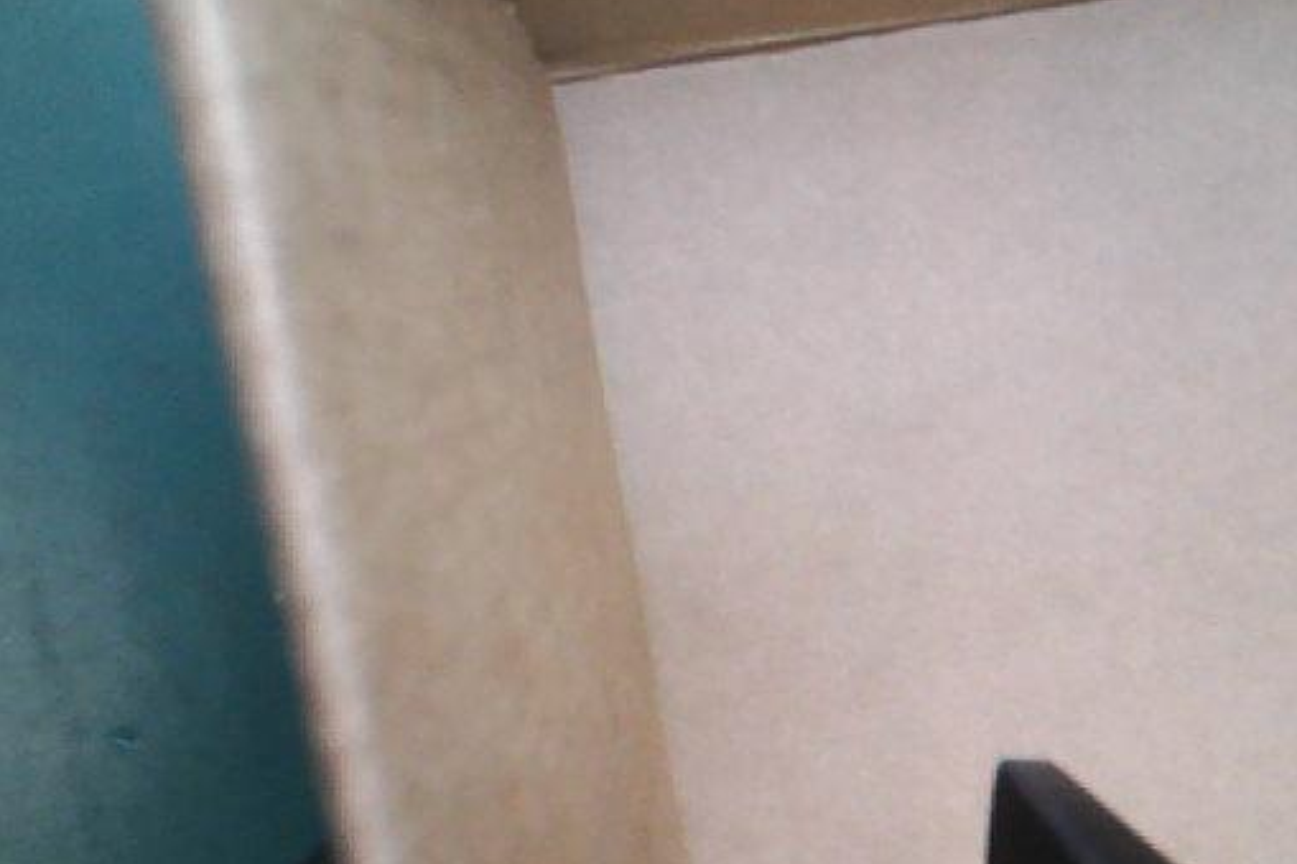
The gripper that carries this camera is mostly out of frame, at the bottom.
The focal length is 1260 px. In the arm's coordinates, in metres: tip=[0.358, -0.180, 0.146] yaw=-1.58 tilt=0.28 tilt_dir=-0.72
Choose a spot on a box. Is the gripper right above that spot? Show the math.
Box: pixel (1066, 398)
Spot straight below the gripper: (648, 686)
Error right in the picture ≈ 0.063 m
Error up in the picture ≈ 0.039 m
Picture right, in the arm's axes = (cos(yaw), sin(yaw)) = (cos(-1.58), sin(-1.58)) = (-0.009, -1.000)
Picture up, in the arm's axes = (-sin(yaw), cos(yaw)) = (1.000, -0.009)
Move = error right × picture right + error up × picture up = 0.063 × (-0.009, -1.000) + 0.039 × (1.000, -0.009) = (0.038, -0.063) m
Goal = tip + move = (0.358, -0.180) + (0.038, -0.063) = (0.396, -0.243) m
Length of the move = √(0.038² + (-0.063)²) = 0.074 m
Lined up (within 0.02 m)? 0.074 ≥ 0.02, so no
